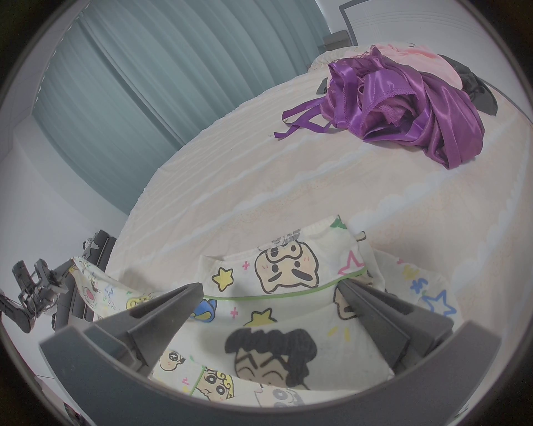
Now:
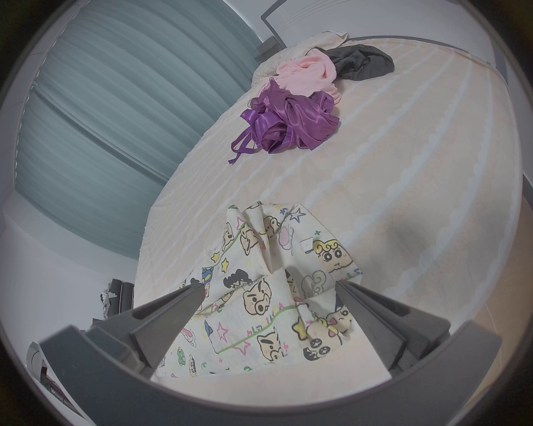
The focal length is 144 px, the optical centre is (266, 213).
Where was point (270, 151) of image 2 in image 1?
[366, 138]
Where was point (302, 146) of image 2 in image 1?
[435, 156]
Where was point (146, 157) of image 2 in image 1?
[170, 113]
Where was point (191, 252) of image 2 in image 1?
[171, 262]
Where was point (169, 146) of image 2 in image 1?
[197, 109]
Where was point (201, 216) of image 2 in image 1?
[205, 206]
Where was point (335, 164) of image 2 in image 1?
[488, 217]
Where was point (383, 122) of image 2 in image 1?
out of view
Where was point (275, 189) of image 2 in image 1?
[390, 218]
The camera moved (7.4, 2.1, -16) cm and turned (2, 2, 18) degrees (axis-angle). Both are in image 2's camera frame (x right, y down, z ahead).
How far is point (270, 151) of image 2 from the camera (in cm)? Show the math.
Match in image 1: (366, 138)
Lens distortion: too large to triangulate
Estimated depth ≈ 30.5 cm
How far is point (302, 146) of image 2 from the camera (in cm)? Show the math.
Match in image 1: (435, 156)
Lens distortion: too large to triangulate
Estimated depth ≈ 24.9 cm
